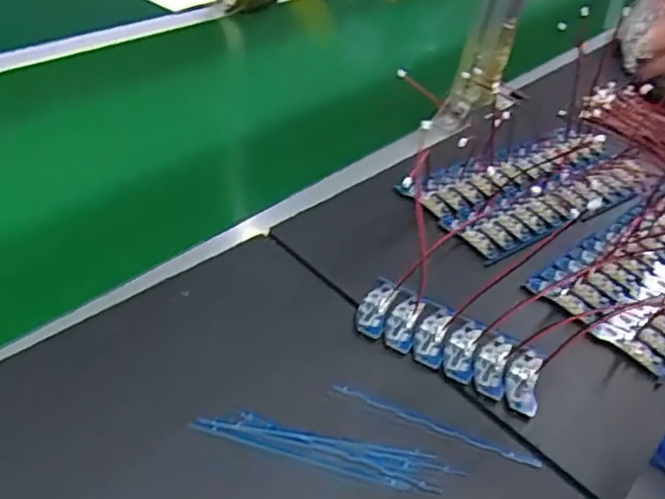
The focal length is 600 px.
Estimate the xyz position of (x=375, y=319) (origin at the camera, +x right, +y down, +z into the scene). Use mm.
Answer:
(36, 59, 502)

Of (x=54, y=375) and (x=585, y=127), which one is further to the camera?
(x=585, y=127)

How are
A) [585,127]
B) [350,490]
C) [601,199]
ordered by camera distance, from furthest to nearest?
[585,127] > [601,199] > [350,490]

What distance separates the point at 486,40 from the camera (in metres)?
0.73

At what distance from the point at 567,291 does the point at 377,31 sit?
865mm

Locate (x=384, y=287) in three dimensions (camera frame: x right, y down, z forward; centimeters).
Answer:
(4.6, 3.4, 53.0)

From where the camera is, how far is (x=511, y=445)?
0.44m

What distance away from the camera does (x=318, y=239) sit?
1.890 ft

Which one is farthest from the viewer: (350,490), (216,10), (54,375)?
(216,10)

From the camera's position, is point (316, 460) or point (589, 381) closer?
point (316, 460)

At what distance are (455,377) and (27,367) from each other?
32.7 cm

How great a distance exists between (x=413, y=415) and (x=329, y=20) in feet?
2.98

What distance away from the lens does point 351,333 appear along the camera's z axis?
0.49 metres

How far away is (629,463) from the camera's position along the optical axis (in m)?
0.47

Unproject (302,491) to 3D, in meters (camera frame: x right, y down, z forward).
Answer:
(-0.020, 0.161, 0.395)

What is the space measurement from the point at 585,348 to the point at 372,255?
0.20 meters

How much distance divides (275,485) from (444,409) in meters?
0.14

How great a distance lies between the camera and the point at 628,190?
0.71 meters

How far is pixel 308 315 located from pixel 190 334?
99mm

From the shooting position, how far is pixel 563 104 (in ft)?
3.01

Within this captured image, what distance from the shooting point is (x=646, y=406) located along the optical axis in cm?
49.2

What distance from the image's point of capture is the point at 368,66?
1341 millimetres
